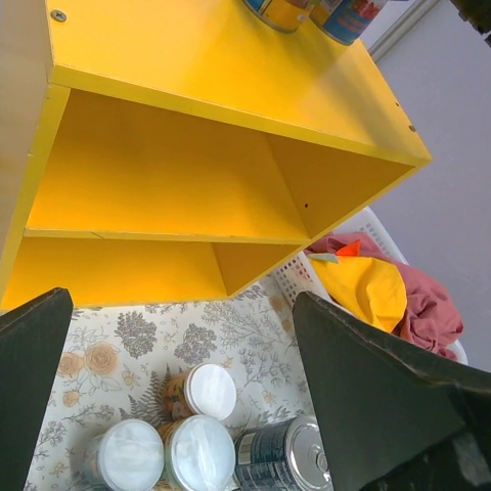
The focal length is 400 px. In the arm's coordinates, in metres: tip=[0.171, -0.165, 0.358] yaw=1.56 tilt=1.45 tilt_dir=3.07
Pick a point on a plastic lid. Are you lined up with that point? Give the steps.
Plastic lid: at (131, 452)
Where the gripper would land, going straight down: (21, 425)
Gap right in the image ≈ 0.097 m
Gap up in the image ≈ -0.026 m
Image right, in the arm's axes = (cos(yaw), sin(yaw)) = (cos(1.56), sin(1.56)) = (0.011, 1.000)
Image up, in the arm's axes = (-sin(yaw), cos(yaw)) = (-1.000, 0.011)
Move = gap right × image right + gap up × image up = 0.097 × (0.011, 1.000) + (-0.026) × (-1.000, 0.011) = (0.027, 0.097) m
Target = tip + move = (0.171, -0.165) + (0.027, 0.097) = (0.198, -0.068) m
Distance to move = √(0.027² + 0.097²) = 0.101 m
Lined up (within 0.02 m)? 0.101 ≥ 0.02, so no
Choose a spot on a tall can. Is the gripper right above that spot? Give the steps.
Tall can: at (343, 19)
Where the gripper would land, going straight down: (21, 425)
Gap right in the image ≈ 0.166 m
Gap up in the image ≈ 0.327 m
Image right, in the arm's axes = (cos(yaw), sin(yaw)) = (cos(1.56), sin(1.56)) = (0.011, 1.000)
Image up, in the arm's axes = (-sin(yaw), cos(yaw)) = (-1.000, 0.011)
Move = gap right × image right + gap up × image up = 0.166 × (0.011, 1.000) + 0.327 × (-1.000, 0.011) = (-0.325, 0.170) m
Target = tip + move = (0.171, -0.165) + (-0.325, 0.170) = (-0.154, 0.005) m
Distance to move = √((-0.325)² + 0.170²) = 0.367 m
Lined up (within 0.02 m)? 0.367 ≥ 0.02, so no
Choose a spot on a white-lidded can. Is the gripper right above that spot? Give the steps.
White-lidded can: at (202, 391)
Where the gripper would land, going straight down: (21, 425)
Gap right in the image ≈ 0.175 m
Gap up in the image ≈ 0.039 m
Image right, in the arm's axes = (cos(yaw), sin(yaw)) = (cos(1.56), sin(1.56)) = (0.011, 1.000)
Image up, in the arm's axes = (-sin(yaw), cos(yaw)) = (-1.000, 0.011)
Move = gap right × image right + gap up × image up = 0.175 × (0.011, 1.000) + 0.039 × (-1.000, 0.011) = (-0.037, 0.175) m
Target = tip + move = (0.171, -0.165) + (-0.037, 0.175) = (0.134, 0.010) m
Distance to move = √((-0.037)² + 0.175²) = 0.179 m
Lined up (within 0.02 m)? 0.179 ≥ 0.02, so no
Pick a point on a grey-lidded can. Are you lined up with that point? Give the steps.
Grey-lidded can: at (281, 455)
Where the gripper would land, going straight down: (21, 425)
Gap right in the image ≈ 0.257 m
Gap up in the image ≈ -0.025 m
Image right, in the arm's axes = (cos(yaw), sin(yaw)) = (cos(1.56), sin(1.56)) = (0.011, 1.000)
Image up, in the arm's axes = (-sin(yaw), cos(yaw)) = (-1.000, 0.011)
Move = gap right × image right + gap up × image up = 0.257 × (0.011, 1.000) + (-0.025) × (-1.000, 0.011) = (0.028, 0.257) m
Target = tip + move = (0.171, -0.165) + (0.028, 0.257) = (0.199, 0.092) m
Distance to move = √(0.028² + 0.257²) = 0.259 m
Lined up (within 0.02 m)? 0.259 ≥ 0.02, so no
